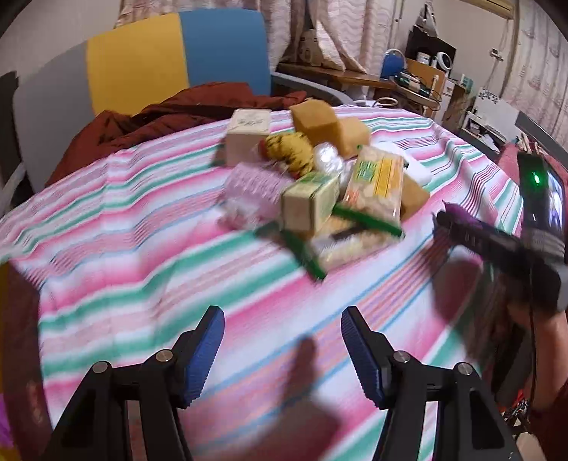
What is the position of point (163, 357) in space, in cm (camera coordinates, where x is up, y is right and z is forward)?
(-4.6, -4.4, 6.8)

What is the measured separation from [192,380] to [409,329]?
15.1 centimetres

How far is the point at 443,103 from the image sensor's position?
5.274 ft

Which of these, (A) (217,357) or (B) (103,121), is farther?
(B) (103,121)

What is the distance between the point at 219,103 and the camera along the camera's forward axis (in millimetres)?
470

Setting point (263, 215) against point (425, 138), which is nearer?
point (263, 215)

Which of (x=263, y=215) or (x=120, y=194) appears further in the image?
(x=120, y=194)

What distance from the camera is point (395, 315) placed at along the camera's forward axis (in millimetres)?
153

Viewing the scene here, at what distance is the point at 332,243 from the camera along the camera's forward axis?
17.4 cm

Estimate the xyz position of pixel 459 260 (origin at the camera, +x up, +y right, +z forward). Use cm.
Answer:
(-2.8, 18.8, 19.6)

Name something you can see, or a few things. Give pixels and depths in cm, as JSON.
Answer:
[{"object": "green-and-cream box", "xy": [310, 202], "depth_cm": 16.4}, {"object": "cloth", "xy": [136, 286], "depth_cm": 16.0}, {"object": "pink pack", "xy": [250, 191], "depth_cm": 20.2}, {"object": "cream box", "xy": [246, 134], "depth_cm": 24.7}]

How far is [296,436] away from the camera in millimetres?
95

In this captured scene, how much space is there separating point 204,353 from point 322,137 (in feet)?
0.727

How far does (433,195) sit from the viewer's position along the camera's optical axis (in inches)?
10.93

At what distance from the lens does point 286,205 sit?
17.1 centimetres

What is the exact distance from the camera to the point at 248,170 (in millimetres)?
214

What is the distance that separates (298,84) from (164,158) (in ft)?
2.368

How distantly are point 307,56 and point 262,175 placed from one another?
1240 millimetres
